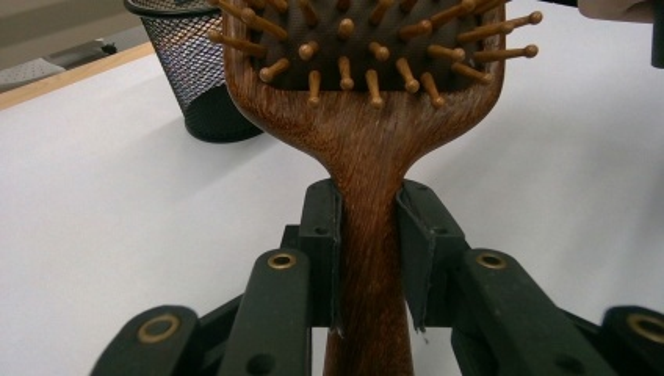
1. Which has more distance from the camera: the spot at (135, 226) or the spot at (605, 270)?
spot at (135, 226)
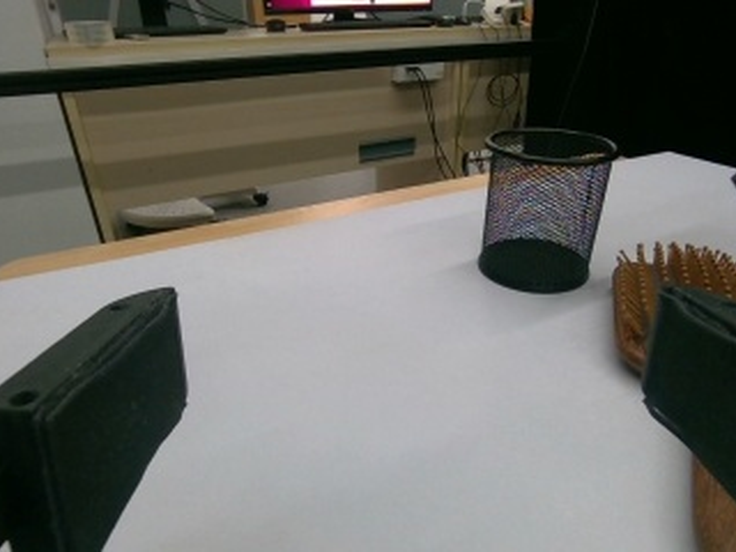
2. Which has more distance from the camera: the spot at (244, 433) or the spot at (284, 33)?
spot at (284, 33)
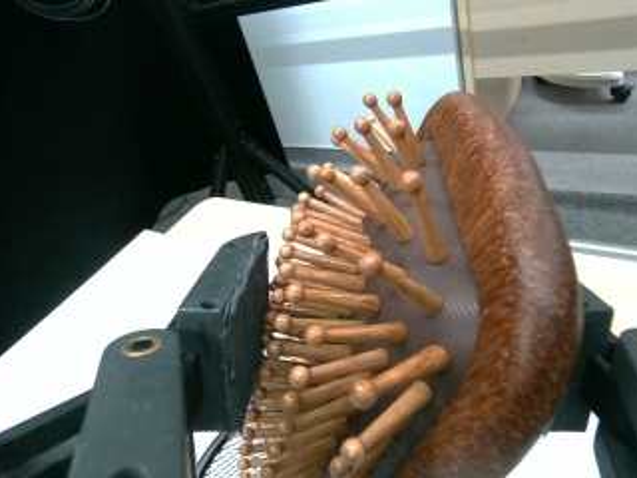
3. Which has more distance from the camera: the spot at (32, 174) or the spot at (243, 144)?
spot at (243, 144)
